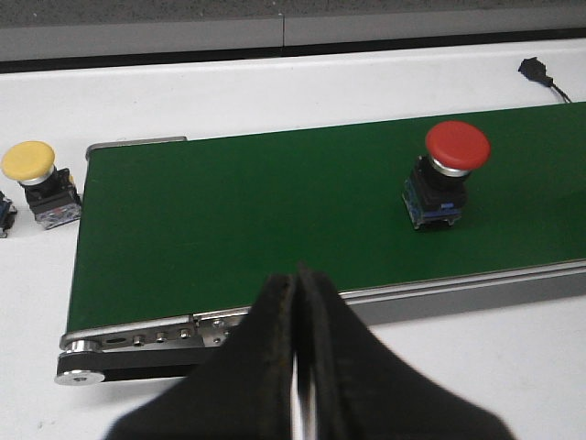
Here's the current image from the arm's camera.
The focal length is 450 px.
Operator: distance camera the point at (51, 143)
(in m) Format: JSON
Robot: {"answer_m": 0.452}
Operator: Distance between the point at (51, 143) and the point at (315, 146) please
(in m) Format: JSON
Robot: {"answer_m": 0.272}
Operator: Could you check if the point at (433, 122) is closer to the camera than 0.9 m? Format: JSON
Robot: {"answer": true}
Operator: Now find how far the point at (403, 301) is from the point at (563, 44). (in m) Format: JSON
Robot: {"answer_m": 0.454}
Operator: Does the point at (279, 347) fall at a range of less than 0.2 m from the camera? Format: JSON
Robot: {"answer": true}
